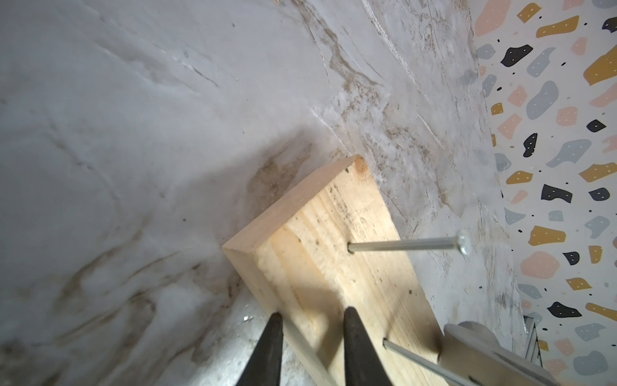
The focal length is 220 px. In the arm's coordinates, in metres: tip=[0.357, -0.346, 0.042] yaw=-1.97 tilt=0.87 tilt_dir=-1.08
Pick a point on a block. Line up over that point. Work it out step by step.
Block: at (292, 260)
Spot straight below the gripper: (304, 323)
Error right in the picture ~ -0.015 m
Error up in the picture ~ 0.027 m
Picture right, in the arm's axes = (cos(yaw), sin(yaw)) = (cos(-1.97), sin(-1.97)) = (-0.389, -0.921)
Picture up, in the arm's axes = (-sin(yaw), cos(yaw)) = (0.921, -0.389)
Move = error right * picture right + error up * picture up = -0.015 * (-0.389, -0.921) + 0.027 * (0.921, -0.389) = (0.031, 0.003) m
Goal = tip + move = (0.357, -0.346) + (0.031, 0.003) = (0.388, -0.343) m
Length of the move = sqrt(0.031**2 + 0.003**2) = 0.031 m
Lined up before moving (within 0.02 m)? 0.031 >= 0.02, so no
